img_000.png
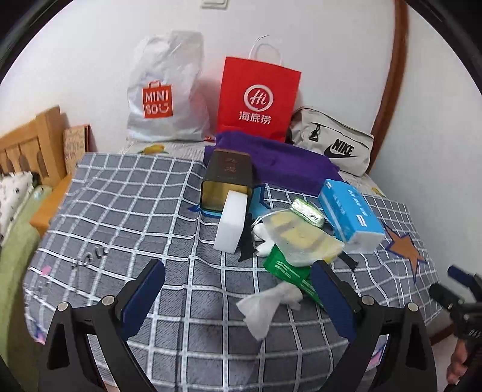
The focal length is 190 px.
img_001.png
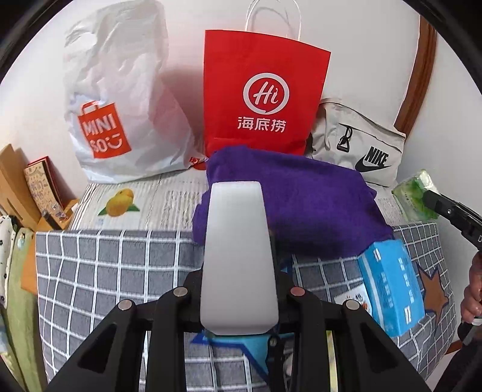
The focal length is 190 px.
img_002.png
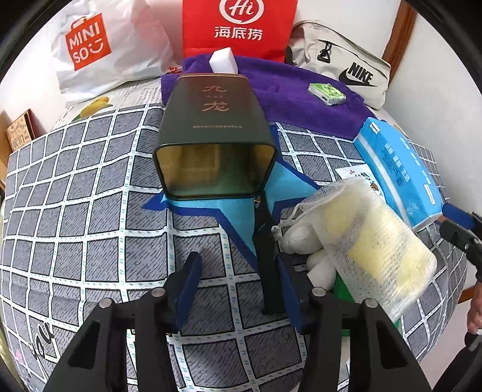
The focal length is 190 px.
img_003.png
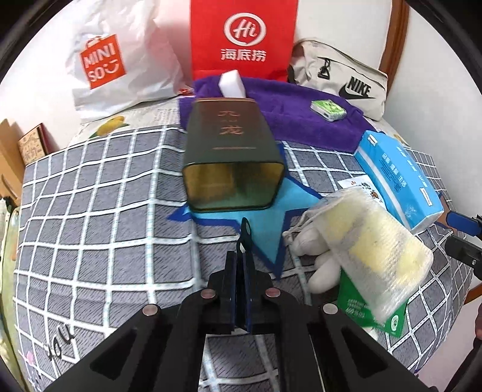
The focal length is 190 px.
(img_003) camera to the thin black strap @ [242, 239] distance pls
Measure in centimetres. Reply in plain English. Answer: The estimated depth of the thin black strap @ [242, 239] from the camera is 15.4 centimeters.
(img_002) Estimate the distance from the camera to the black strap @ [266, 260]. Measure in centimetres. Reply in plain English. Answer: Relative to the camera, the black strap @ [266, 260] sits at a depth of 12.1 centimeters.
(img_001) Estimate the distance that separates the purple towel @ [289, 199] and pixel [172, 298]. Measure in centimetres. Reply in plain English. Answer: The real-world distance between the purple towel @ [289, 199] and pixel [172, 298] is approximately 28.8 centimeters.
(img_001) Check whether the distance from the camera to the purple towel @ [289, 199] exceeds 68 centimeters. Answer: no
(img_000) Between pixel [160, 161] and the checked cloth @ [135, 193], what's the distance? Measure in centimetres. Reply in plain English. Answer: The vector from pixel [160, 161] to the checked cloth @ [135, 193] has a length of 10.1 centimeters.
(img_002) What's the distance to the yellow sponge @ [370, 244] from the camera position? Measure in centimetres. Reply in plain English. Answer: The yellow sponge @ [370, 244] appears at a camera distance of 10.1 centimeters.
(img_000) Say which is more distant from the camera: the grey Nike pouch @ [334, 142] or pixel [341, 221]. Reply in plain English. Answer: Looking at the grey Nike pouch @ [334, 142] and pixel [341, 221], the one further back is the grey Nike pouch @ [334, 142].
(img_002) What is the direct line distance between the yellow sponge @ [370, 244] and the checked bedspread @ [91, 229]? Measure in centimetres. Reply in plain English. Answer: The yellow sponge @ [370, 244] and the checked bedspread @ [91, 229] sit about 21.7 centimeters from each other.
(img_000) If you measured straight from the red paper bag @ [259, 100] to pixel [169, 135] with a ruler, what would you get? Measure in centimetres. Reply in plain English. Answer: The actual distance between the red paper bag @ [259, 100] and pixel [169, 135] is close to 28.1 centimeters.
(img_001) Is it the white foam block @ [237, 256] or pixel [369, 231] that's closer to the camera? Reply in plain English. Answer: Of the two, the white foam block @ [237, 256] and pixel [369, 231], the one nearest the camera is the white foam block @ [237, 256].
